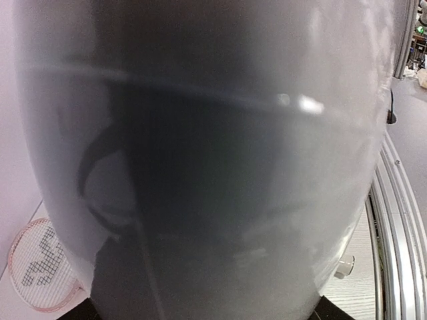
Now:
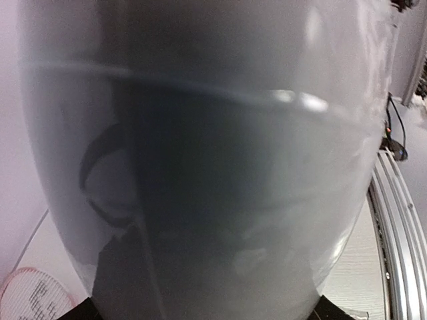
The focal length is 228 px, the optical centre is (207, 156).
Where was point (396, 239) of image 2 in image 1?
[383, 192]
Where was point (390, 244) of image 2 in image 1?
[376, 196]
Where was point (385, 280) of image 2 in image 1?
[372, 229]
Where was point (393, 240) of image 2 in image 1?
[380, 192]
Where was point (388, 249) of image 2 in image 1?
[375, 201]
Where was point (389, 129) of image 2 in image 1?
hidden
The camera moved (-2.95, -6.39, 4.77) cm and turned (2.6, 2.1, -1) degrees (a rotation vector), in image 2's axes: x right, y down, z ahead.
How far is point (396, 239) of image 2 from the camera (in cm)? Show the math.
Match in image 1: (383, 192)
Lens distortion: too large to triangulate
Estimated depth ≈ 29.4 cm
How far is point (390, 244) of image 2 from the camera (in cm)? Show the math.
Match in image 1: (376, 196)
Lens distortion: too large to triangulate
Estimated depth ≈ 29.4 cm
